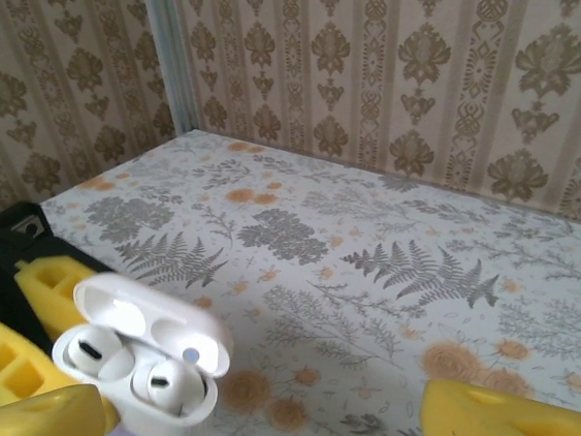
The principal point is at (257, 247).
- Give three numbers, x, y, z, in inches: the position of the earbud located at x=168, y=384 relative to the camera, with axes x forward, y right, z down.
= [4.9, -1.1, 1.7]
